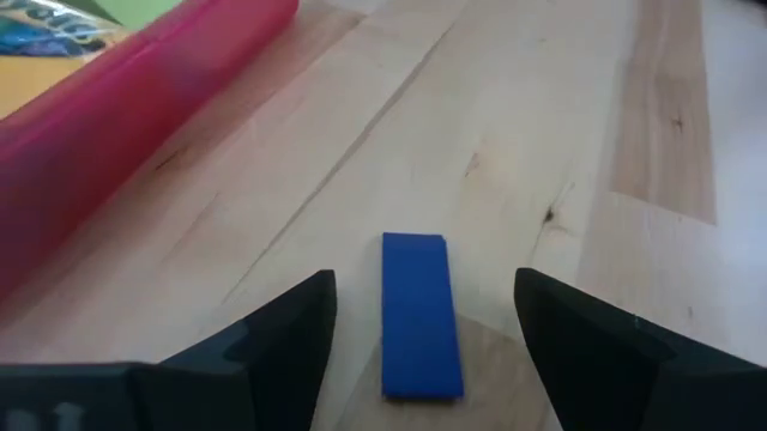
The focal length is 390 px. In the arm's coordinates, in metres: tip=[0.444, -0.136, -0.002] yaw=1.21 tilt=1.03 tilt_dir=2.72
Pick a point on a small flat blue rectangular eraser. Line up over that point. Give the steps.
Small flat blue rectangular eraser: pixel (421, 314)
Going straight down, the gripper lands at: (421, 291)
Offset right in the image ≈ -0.001 m
Offset up in the image ≈ -0.007 m
Image right, in the arm's axes = (cos(yaw), sin(yaw)) = (cos(1.21), sin(1.21)) = (0.353, 0.936)
Image up, in the arm's axes = (-sin(yaw), cos(yaw)) = (-0.936, 0.353)
Move = offset right × image right + offset up × image up = -0.001 × (0.353, 0.936) + (-0.007) × (-0.936, 0.353) = (0.006, -0.003) m
Target = tip + move = (0.444, -0.136) + (0.006, -0.003) = (0.450, -0.139) m
Length of the move = √(0.006² + (-0.003)²) = 0.007 m
Lined up before moving (within 0.02 m)? 0.007 < 0.02, so yes
